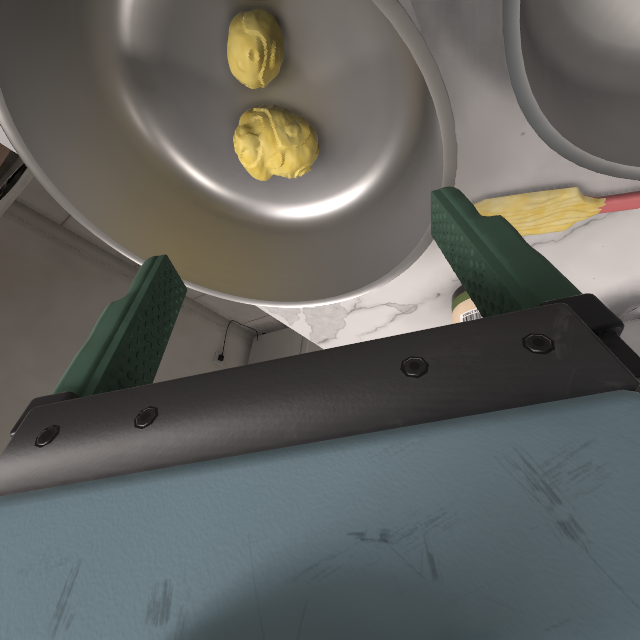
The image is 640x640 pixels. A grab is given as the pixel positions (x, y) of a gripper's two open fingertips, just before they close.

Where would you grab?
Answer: [[213, 12], [297, 72]]

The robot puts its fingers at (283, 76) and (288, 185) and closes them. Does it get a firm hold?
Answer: Yes

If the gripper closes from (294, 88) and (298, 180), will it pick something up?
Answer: Yes

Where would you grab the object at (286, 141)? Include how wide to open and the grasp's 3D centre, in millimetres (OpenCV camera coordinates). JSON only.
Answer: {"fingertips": [[230, 104], [319, 166]], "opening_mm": 78, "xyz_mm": [-32, -138, 265]}

